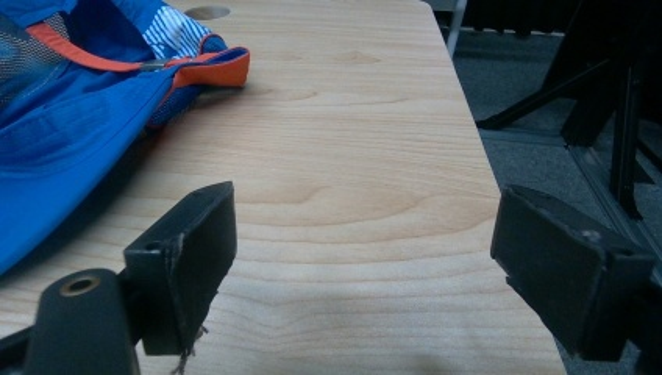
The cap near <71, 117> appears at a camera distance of 17.3 cm.
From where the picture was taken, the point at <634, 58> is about 95.5 cm away.
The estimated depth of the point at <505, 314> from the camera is 12.8 cm.
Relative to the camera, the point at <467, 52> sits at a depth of 174.8 cm.
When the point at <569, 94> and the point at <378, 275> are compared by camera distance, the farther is the point at <569, 94>.
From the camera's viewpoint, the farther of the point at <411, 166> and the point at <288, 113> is the point at <288, 113>.
